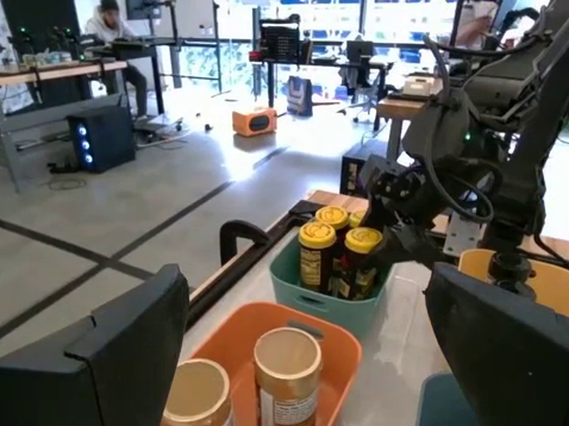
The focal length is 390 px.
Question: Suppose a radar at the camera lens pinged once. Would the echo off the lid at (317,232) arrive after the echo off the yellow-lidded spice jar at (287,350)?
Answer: Yes.

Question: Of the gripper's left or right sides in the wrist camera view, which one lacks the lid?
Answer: Left.

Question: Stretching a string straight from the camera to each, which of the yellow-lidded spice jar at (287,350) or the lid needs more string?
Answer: The lid.

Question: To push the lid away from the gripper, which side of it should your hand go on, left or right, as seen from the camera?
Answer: Left.

